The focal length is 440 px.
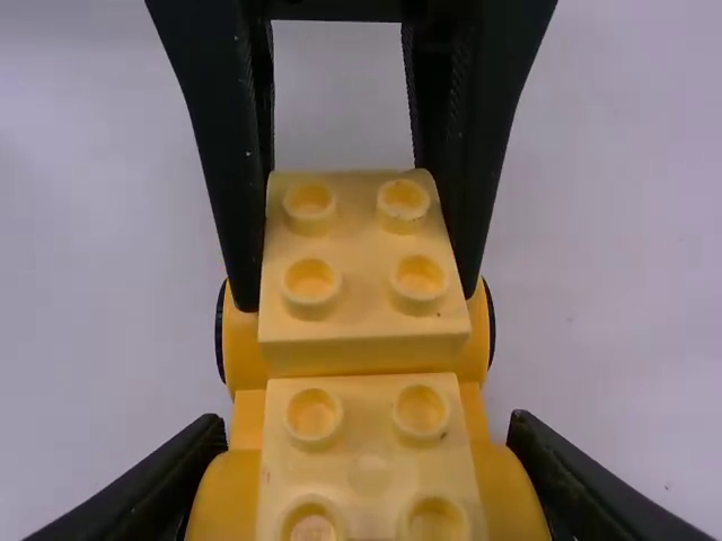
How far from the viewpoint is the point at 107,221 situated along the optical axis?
14.7 cm

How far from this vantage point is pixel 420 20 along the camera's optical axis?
9.8 cm

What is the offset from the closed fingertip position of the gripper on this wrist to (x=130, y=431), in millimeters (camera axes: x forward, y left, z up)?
(13, 58, -3)

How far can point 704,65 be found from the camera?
222 mm

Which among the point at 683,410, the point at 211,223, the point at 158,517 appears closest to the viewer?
the point at 158,517

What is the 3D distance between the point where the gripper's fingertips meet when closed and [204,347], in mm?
53

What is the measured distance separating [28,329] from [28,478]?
0.042 m

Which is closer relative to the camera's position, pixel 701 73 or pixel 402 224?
pixel 402 224

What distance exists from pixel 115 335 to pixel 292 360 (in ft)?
0.250

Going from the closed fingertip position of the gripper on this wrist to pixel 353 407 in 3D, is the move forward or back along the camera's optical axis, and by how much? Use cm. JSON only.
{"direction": "back", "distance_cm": 2.4}

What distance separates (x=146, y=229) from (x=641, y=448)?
0.515ft

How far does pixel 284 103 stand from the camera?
190mm

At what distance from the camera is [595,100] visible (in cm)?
20.0

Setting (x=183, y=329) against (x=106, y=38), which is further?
(x=106, y=38)

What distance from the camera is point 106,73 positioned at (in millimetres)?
200

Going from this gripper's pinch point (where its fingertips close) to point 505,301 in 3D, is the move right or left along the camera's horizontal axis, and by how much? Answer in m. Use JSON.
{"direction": "right", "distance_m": 0.043}

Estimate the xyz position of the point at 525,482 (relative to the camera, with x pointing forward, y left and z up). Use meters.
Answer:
(0.073, -0.027, -0.035)

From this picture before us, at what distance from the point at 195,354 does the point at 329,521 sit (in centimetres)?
7.3

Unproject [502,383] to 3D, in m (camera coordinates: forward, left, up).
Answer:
(0.118, -0.037, -0.029)

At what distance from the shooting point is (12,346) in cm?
12.0

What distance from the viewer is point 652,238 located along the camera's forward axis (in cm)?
15.0

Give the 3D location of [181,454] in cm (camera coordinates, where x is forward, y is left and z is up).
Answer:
(7.4, 3.0, -3.0)

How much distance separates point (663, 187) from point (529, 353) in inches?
3.83

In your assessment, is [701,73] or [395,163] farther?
[701,73]

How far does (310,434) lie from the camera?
69 mm

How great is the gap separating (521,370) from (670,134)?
14.0cm

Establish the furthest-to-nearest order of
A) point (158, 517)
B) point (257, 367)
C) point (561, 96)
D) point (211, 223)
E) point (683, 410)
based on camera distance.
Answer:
point (561, 96) → point (211, 223) → point (683, 410) → point (257, 367) → point (158, 517)
